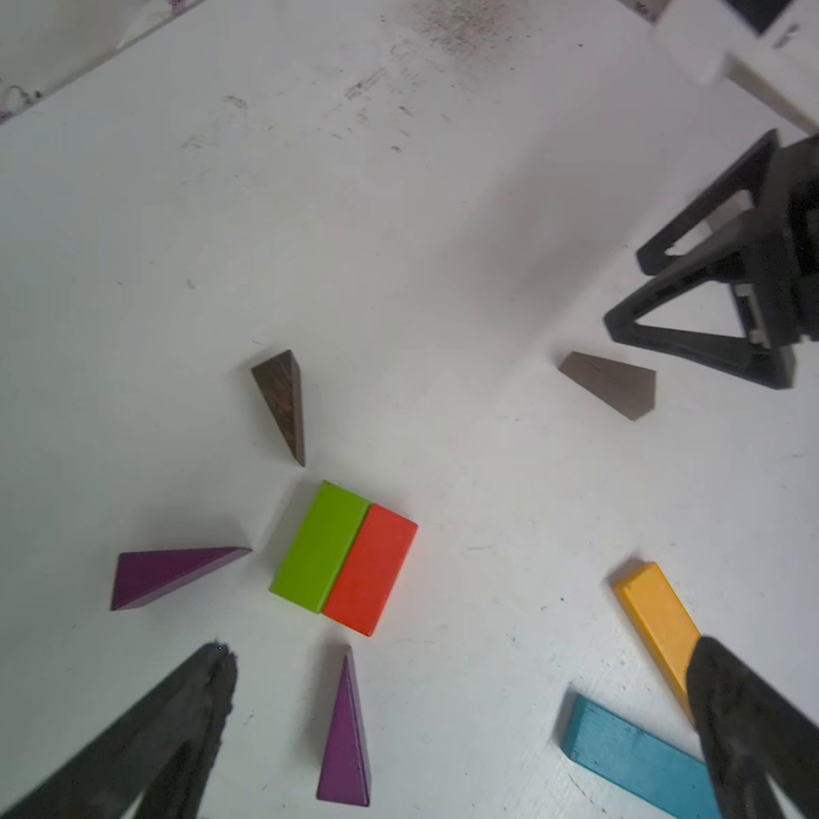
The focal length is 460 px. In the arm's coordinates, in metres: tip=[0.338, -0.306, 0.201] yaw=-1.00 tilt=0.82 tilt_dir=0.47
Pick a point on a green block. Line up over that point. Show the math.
Green block: at (312, 564)
Spot straight below the gripper: (429, 609)
Error right in the picture ≈ -0.064 m
Error up in the picture ≈ 0.023 m
Picture right, in the arm's axes = (cos(yaw), sin(yaw)) = (cos(-1.00), sin(-1.00)) = (0.540, -0.841)
Picture up, in the arm's axes = (-sin(yaw), cos(yaw)) = (0.841, 0.540)
Move = error right · picture right + error up · picture up = -0.064 · (0.540, -0.841) + 0.023 · (0.841, 0.540) = (-0.015, 0.066) m
New position = tip + move = (0.338, -0.306) + (-0.015, 0.066) = (0.323, -0.240) m
Length of the move = √((-0.015)² + 0.066²) = 0.068 m
Lined up before the move (within 0.02 m)? 0.068 ≥ 0.02, so no
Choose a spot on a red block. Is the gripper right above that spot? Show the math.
Red block: at (381, 547)
Spot straight below the gripper: (429, 609)
Error right in the picture ≈ -0.028 m
Error up in the picture ≈ 0.031 m
Picture right, in the arm's axes = (cos(yaw), sin(yaw)) = (cos(-1.00), sin(-1.00)) = (0.540, -0.841)
Picture up, in the arm's axes = (-sin(yaw), cos(yaw)) = (0.841, 0.540)
Move = error right · picture right + error up · picture up = -0.028 · (0.540, -0.841) + 0.031 · (0.841, 0.540) = (0.011, 0.040) m
New position = tip + move = (0.338, -0.306) + (0.011, 0.040) = (0.349, -0.266) m
Length of the move = √(0.011² + 0.040²) = 0.041 m
Lined up (within 0.02 m)? 0.041 ≥ 0.02, so no
